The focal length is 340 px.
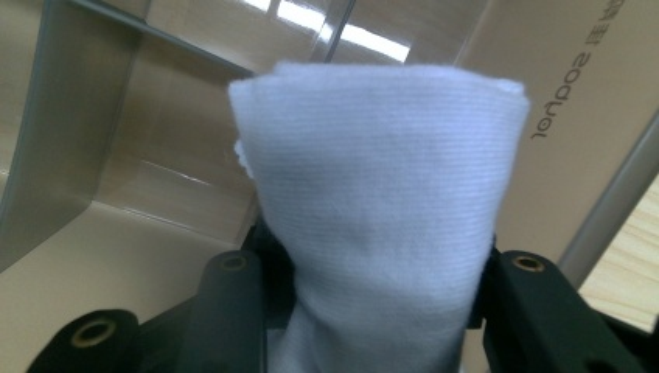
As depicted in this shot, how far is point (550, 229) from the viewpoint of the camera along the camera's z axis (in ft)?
0.254

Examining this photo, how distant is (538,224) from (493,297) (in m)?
0.020

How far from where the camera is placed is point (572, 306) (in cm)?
5.7

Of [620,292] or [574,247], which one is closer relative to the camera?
[574,247]

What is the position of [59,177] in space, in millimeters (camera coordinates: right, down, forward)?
(-81, -2, 101)

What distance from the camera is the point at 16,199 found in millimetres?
85

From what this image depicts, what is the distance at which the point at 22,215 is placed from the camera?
9.1cm

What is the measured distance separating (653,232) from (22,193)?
26.9 cm

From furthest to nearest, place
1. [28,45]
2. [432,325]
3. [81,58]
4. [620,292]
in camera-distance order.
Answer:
1. [620,292]
2. [28,45]
3. [81,58]
4. [432,325]

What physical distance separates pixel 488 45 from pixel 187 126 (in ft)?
0.382

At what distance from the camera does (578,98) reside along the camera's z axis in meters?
0.081

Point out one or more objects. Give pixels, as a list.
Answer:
- rolled white cloth [381, 210]

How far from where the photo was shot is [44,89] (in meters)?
0.078

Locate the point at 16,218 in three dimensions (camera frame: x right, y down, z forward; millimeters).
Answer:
(-82, 9, 88)

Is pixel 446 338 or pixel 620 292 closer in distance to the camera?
pixel 446 338

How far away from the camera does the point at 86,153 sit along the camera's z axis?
0.368ft

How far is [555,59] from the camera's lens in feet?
0.302

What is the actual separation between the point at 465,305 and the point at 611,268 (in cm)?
16.8
